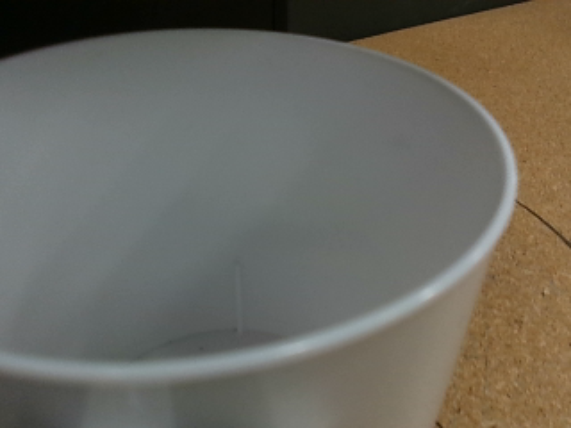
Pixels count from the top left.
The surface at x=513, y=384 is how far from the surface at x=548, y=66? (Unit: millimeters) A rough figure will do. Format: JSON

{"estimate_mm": 364}

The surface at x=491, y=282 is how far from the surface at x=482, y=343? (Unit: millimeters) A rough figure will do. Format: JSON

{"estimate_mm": 40}

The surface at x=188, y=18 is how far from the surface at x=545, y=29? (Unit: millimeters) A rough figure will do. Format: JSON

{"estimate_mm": 535}

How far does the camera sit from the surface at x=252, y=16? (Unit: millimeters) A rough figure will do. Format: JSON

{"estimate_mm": 155}

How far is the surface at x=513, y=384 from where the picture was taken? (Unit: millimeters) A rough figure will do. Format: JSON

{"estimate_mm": 218}

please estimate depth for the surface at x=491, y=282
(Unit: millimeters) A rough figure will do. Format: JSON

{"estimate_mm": 265}

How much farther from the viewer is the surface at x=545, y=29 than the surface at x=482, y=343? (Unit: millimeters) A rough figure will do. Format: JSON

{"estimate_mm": 338}

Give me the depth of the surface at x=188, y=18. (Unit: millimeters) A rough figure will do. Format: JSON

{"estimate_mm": 144}

